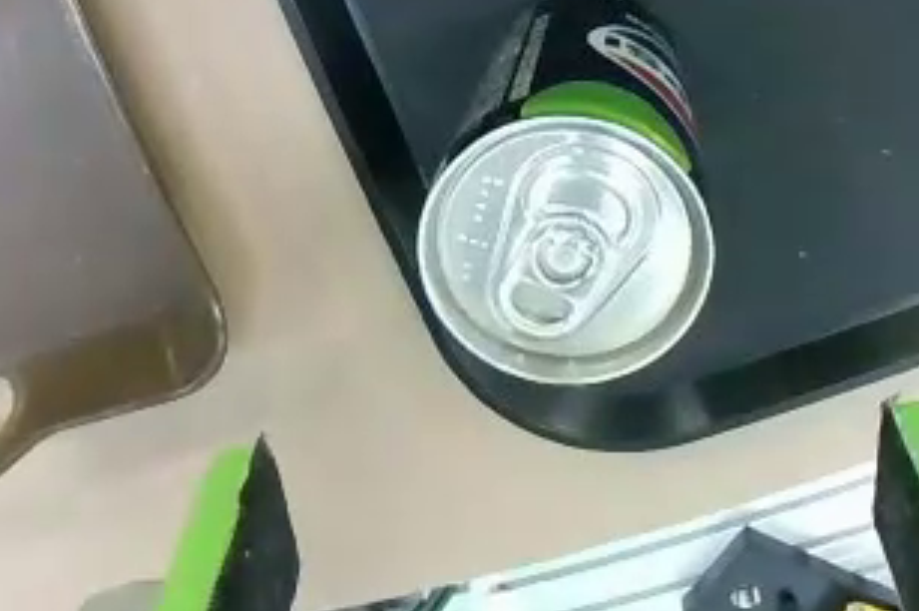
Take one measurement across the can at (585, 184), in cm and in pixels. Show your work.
Real size ≈ 4.6 cm
Opposite edges: (435, 184), (698, 184)
Size in the image = 698 - 435 = 263 px
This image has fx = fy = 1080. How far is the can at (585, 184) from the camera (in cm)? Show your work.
Depth = focal length × real size / size in the image = 1080 × 4.6 / 263 = 18.9 cm
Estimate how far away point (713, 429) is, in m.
0.327
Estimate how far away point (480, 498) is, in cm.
35.2
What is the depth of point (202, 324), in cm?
31.5
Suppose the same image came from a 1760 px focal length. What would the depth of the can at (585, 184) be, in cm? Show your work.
Depth = focal length × real size / size in the image = 1760 × 4.6 / 263 = 30.8 cm
